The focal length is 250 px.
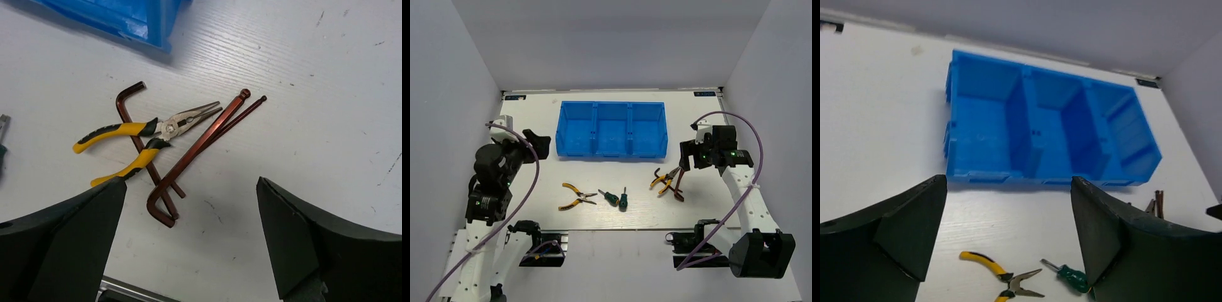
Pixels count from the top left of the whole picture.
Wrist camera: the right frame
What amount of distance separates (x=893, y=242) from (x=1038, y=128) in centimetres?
38.4

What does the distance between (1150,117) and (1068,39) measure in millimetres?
365

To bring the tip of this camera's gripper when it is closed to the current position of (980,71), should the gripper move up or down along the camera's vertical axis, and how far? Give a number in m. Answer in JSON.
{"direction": "up", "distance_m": 0.187}

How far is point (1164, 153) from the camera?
2.395ft

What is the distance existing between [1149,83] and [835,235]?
1016 mm

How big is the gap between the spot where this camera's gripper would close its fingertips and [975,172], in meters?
0.288

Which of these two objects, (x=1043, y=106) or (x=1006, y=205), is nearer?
(x=1006, y=205)

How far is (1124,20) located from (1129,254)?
2.597 ft

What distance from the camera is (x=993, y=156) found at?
51.9 centimetres

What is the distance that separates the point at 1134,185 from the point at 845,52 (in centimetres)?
71.0

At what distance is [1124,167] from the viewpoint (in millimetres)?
627

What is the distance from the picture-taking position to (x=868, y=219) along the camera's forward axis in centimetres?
8.0

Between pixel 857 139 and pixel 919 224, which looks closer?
pixel 919 224

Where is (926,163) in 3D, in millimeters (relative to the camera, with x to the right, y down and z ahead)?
(-170, 19, 466)

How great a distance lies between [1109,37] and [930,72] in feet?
1.742

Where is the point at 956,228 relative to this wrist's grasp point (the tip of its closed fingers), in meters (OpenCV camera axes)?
(-0.101, 0.114, 0.284)

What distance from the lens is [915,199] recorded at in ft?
0.342

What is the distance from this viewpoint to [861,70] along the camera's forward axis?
1.657ft

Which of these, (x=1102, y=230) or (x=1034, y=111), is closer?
(x=1102, y=230)

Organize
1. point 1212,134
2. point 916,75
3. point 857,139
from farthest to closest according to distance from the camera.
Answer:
1. point 1212,134
2. point 916,75
3. point 857,139

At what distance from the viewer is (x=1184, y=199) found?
0.670 m

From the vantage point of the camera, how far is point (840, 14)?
54.7 centimetres

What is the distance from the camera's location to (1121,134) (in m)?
0.650

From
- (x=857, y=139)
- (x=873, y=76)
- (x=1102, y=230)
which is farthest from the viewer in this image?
(x=873, y=76)

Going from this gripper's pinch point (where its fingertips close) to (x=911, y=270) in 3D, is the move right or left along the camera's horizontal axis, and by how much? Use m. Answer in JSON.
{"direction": "left", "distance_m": 0.038}

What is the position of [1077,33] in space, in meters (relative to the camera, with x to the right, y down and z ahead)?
(0.176, -0.345, 0.707)

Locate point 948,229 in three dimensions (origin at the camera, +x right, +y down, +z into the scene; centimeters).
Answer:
(-11.7, 13.2, 42.8)
